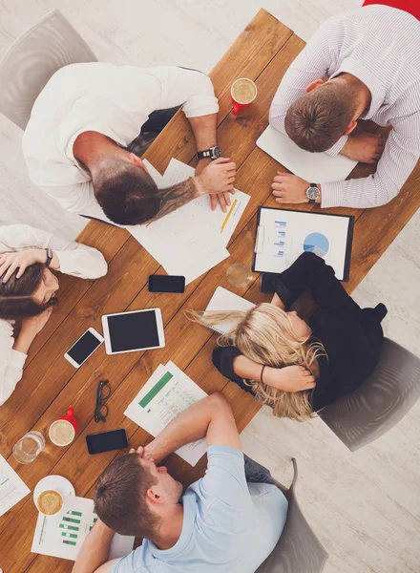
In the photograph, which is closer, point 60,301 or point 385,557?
point 60,301

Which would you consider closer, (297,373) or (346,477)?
(297,373)

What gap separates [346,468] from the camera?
8.80 feet

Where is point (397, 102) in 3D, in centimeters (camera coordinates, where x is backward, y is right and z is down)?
(-177, 75, -74)

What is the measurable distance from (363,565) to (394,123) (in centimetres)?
250

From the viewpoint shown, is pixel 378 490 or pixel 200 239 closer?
pixel 200 239

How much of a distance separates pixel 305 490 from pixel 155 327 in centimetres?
152

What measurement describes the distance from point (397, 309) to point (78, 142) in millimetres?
2055

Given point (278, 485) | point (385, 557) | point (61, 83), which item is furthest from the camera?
point (385, 557)

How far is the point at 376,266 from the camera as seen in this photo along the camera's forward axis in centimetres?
271

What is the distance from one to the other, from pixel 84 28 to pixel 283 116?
5.74ft

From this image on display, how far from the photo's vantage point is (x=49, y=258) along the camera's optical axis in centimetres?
191

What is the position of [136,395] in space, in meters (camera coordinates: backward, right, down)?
(-1.98, -0.33, 0.49)

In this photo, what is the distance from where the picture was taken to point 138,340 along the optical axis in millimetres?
1981

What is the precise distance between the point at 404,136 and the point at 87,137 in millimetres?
1276

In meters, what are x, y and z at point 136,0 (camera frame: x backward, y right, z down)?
(-2.85, -0.48, -1.85)

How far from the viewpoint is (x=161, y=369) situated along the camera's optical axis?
1975 millimetres

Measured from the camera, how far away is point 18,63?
1.80 meters

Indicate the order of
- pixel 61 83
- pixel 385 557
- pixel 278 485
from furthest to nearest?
1. pixel 385 557
2. pixel 278 485
3. pixel 61 83

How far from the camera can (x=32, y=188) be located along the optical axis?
2838mm

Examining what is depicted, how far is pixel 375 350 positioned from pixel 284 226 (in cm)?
66

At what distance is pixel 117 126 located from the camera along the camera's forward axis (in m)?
1.79

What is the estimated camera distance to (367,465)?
8.77 ft
